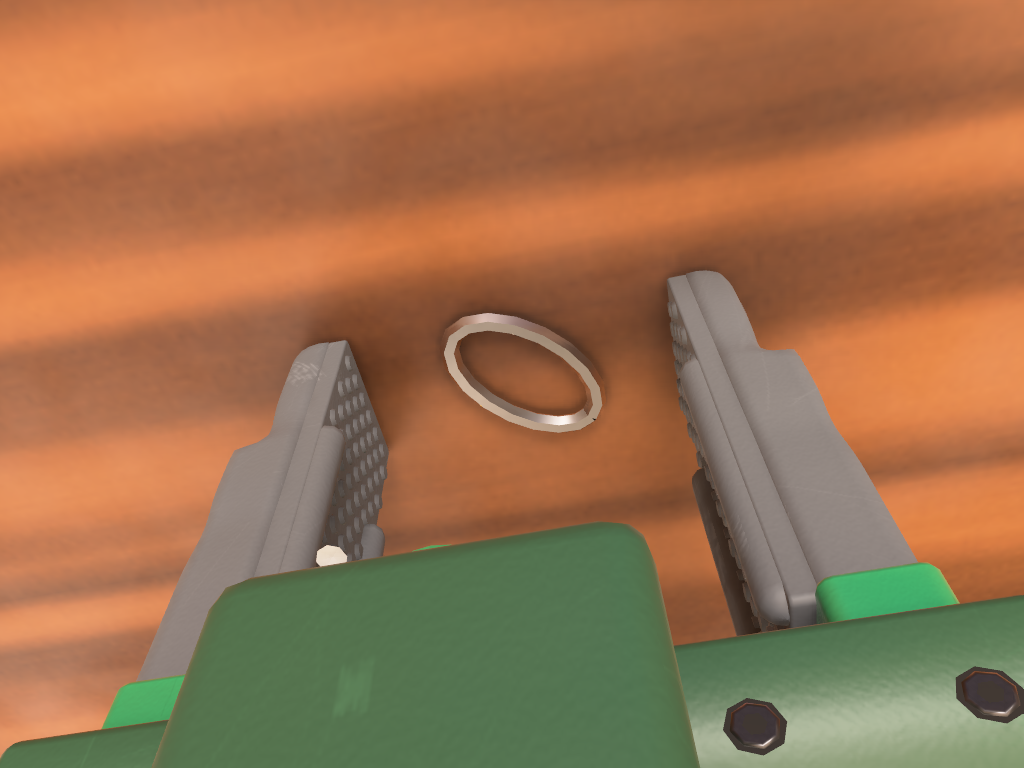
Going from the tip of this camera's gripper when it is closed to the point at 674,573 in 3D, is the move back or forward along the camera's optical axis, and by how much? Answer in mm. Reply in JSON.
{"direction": "forward", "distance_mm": 33}

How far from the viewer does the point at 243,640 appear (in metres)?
0.05

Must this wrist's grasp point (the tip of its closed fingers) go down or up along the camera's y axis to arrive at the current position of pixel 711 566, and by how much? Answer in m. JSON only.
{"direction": "down", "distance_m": 0.045}

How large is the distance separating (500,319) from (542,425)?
0.082 ft

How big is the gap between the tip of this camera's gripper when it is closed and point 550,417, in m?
0.01

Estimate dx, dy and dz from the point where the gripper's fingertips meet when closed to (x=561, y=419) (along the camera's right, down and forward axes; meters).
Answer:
(0.008, 0.010, 0.004)

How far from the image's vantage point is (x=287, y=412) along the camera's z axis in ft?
0.45

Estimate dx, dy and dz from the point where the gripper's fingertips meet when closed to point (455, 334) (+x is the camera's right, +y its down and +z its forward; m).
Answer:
(-0.012, -0.006, -0.009)

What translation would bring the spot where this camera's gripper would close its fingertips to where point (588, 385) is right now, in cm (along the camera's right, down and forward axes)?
(1.3, 0.3, -0.2)

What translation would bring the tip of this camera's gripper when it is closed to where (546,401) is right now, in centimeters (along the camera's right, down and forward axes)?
(0.6, 0.6, 0.4)

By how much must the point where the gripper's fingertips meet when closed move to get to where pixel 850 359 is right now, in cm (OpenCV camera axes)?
(6.4, -0.2, 0.0)

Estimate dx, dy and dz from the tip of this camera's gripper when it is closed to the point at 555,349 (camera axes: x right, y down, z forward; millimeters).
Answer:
(7, -4, -7)

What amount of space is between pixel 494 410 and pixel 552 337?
0.02 meters

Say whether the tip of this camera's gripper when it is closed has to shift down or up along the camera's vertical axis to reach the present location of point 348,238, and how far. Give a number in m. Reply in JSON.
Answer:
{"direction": "up", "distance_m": 0.022}

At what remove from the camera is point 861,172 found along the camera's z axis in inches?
5.41

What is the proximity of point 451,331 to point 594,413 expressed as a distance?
1.29 inches

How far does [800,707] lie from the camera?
6.5 centimetres

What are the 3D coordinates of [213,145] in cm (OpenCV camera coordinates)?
(-4.8, -3.9, 13.3)

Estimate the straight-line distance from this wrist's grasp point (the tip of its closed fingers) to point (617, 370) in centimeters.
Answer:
1.9

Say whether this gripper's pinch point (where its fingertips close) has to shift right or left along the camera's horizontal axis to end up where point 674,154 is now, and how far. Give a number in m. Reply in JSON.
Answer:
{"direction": "right", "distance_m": 0.025}
